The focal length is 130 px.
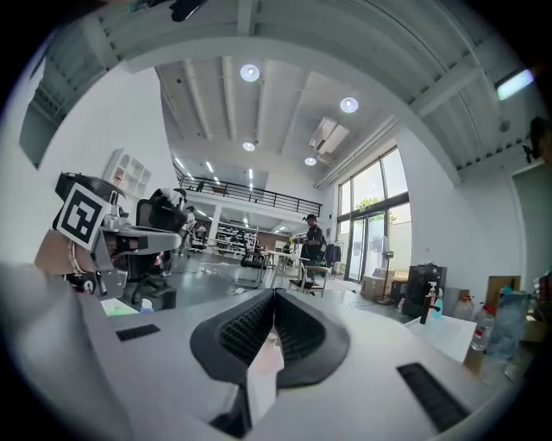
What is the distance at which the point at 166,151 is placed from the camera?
105.46 inches

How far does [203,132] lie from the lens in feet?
19.376

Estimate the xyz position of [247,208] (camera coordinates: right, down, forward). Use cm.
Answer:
(-142.3, -71.7, 638.7)

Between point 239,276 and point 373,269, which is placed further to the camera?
point 373,269

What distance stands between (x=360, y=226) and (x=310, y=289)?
4347 mm

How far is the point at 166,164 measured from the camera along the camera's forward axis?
9.448 feet

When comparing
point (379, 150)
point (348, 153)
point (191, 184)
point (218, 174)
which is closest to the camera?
point (379, 150)

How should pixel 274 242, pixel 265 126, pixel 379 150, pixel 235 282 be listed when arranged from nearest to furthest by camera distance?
pixel 235 282
pixel 379 150
pixel 265 126
pixel 274 242

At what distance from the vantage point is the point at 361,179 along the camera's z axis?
4939 mm

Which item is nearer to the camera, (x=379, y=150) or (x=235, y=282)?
(x=235, y=282)

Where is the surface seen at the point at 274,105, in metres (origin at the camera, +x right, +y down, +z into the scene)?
(-0.070, -4.928, 4.330)

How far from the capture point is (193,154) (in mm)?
6336

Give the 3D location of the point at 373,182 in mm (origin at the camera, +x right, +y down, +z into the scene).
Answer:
(3766, -1590, 4213)

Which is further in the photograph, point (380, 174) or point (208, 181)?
point (208, 181)

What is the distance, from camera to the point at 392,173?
334.1 centimetres

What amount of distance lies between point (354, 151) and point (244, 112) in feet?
17.021

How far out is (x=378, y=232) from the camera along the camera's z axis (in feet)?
12.282

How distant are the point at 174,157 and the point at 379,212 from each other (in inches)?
418.69

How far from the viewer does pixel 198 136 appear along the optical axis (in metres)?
6.338

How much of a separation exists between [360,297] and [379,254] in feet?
5.749

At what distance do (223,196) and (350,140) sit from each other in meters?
6.580

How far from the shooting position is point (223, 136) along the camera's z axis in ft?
21.176

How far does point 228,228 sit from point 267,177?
3.737 meters
